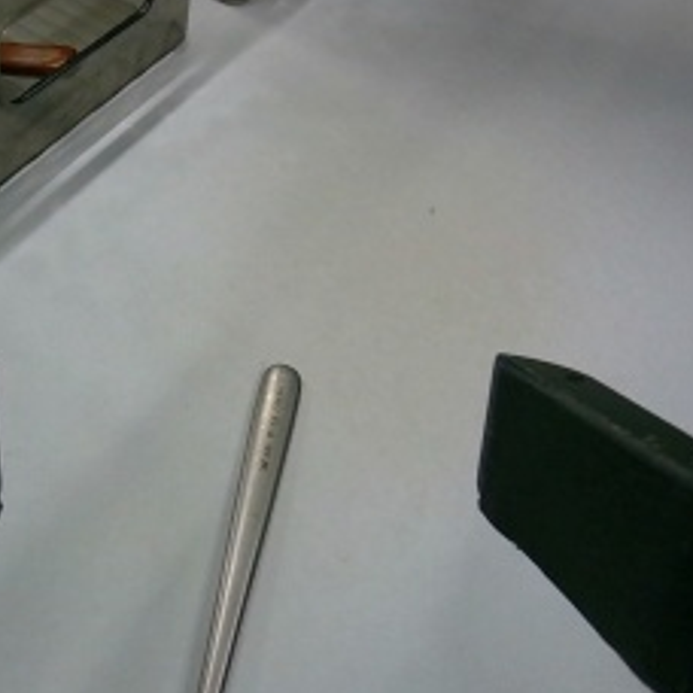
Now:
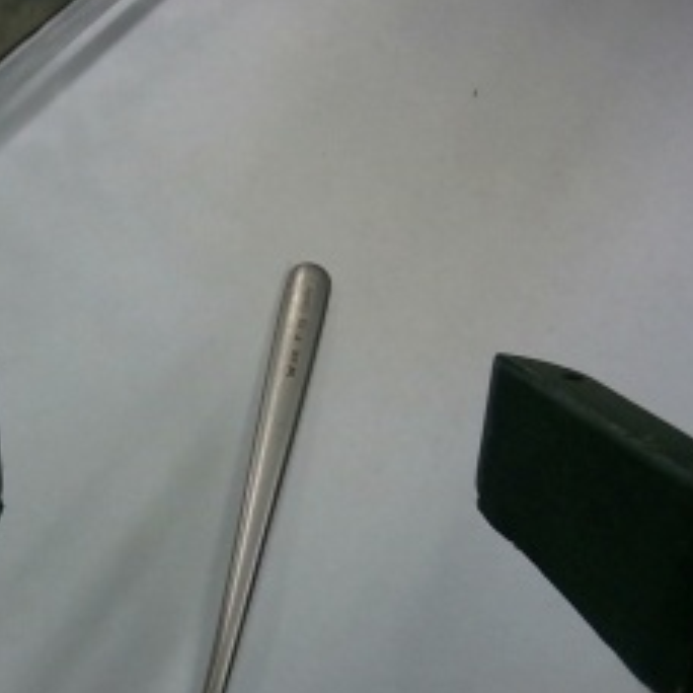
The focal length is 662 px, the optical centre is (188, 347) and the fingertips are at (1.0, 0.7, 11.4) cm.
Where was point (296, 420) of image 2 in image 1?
[269, 512]
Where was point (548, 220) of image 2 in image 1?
[501, 324]
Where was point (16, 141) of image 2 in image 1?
[17, 252]
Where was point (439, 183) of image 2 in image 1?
[400, 292]
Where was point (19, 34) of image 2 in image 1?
[24, 158]
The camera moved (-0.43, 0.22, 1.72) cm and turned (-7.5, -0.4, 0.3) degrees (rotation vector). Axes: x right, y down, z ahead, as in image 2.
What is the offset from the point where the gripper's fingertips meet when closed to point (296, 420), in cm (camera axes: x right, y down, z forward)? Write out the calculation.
Same point in image 1: (269, 512)
Lens distortion: small
Corrected for the turn = (269, 512) rotated by (7.5, 0.4, -0.3) degrees = (272, 422)
Disparity in x = 272 - 296 = -24 px
Pixels from centre = 272 - 188 = 84 px
Depth = (focal length * move right - pixels from centre * move ahead) / disparity = (662 * (-0.43) - 84 * 1.72) / (-24) = (-284.66 - 144.48) / (-24) = -429.14 / (-24) = 17.9 cm
Right of the camera = (x - centre x) * depth / focal length = (296 - 188) * 17.9 / 662 = 2.9 cm
Down from the camera = (y - centre y) * depth / focal length = (420 - 347) * 17.9 / 662 = 2.0 cm
Offset = (right, down, depth) - fingertips = (2.9, 2.0, 17.9) - (1.0, 0.7, 11.4) = (1.9, 1.3, 6.5) cm
Would the fingertips close on that exact spot? no
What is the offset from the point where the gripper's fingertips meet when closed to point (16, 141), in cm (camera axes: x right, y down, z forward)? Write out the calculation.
Same point in image 1: (17, 252)
Lens distortion: small
Corrected for the turn = (17, 252) rotated by (7.5, 0.4, -0.3) degrees = (16, 163)
Disparity in y = 163 - 141 = 22 px
Pixels from centre = 163 - 347 = -184 px
Depth = (focal length * move down - pixels from centre * move ahead) / disparity = (662 * 0.22 - (-184) * 1.72) / 22 = (145.64 - (-316.48)) / 22 = 462.12 / 22 = 21.0 cm
Right of the camera = (x - centre x) * depth / focal length = (16 - 188) * 21.0 / 662 = -5.5 cm
Down from the camera = (y - centre y) * depth / focal length = (141 - 347) * 21.0 / 662 = -6.5 cm
Offset = (right, down, depth) - fingertips = (-5.5, -6.5, 21.0) - (1.0, 0.7, 11.4) = (-6.5, -7.2, 9.6) cm
Would the fingertips close on that exact spot? no
